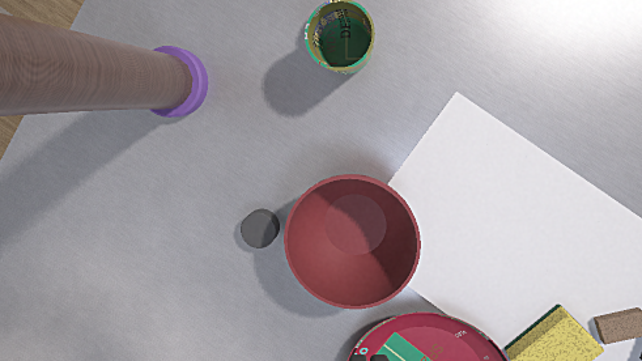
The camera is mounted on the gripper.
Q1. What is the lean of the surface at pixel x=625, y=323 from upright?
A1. Around 89°

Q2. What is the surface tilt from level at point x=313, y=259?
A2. Around 63°

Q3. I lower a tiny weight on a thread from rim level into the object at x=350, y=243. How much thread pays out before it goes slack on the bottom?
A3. Around 3in

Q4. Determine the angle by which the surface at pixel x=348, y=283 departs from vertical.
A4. Around 25°

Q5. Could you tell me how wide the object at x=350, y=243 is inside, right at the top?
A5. Around 6in

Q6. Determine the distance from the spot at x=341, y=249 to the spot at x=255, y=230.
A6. Around 4in

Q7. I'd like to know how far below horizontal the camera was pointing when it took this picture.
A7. Around 77°

